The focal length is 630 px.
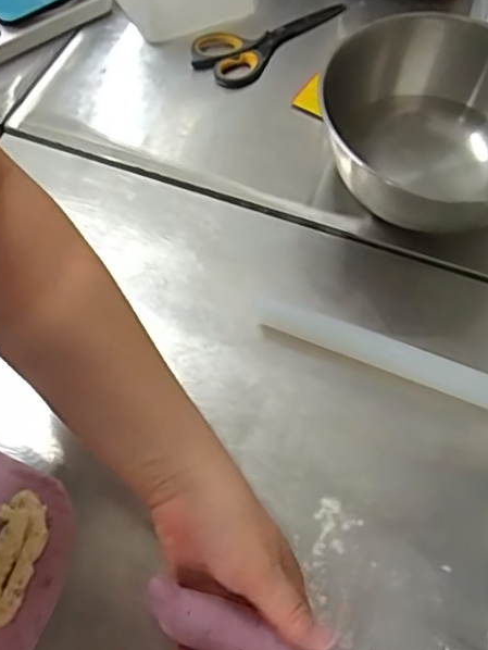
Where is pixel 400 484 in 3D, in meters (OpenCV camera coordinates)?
(0.117, 0.119, 0.460)

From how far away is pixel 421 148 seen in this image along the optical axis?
23.86 inches

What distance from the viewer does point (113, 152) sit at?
62.4cm

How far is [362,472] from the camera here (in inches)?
18.30

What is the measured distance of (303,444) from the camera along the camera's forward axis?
47.9cm

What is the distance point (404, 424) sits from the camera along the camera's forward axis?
48.1cm

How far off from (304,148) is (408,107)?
0.108 meters

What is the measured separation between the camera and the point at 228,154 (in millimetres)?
626

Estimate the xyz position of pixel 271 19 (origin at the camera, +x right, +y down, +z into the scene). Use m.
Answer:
(0.037, -0.392, 0.830)

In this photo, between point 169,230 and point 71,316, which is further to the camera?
point 169,230

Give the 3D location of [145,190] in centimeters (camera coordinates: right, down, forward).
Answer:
(-9.2, -12.6, 60.8)

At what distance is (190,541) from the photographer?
35.3cm

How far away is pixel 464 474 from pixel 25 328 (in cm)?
32.8

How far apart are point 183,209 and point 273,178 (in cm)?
9.1

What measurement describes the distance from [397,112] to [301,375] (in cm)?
29.2

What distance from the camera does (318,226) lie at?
58.6 cm

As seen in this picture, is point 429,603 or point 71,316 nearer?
point 71,316

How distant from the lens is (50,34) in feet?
2.265

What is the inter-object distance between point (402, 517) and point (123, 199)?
0.376 metres

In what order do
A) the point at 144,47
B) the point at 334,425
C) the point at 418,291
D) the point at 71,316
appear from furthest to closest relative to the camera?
1. the point at 144,47
2. the point at 418,291
3. the point at 334,425
4. the point at 71,316

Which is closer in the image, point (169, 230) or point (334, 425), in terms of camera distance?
point (334, 425)

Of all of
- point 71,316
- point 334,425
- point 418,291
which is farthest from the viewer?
point 418,291

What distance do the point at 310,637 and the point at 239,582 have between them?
0.046 meters
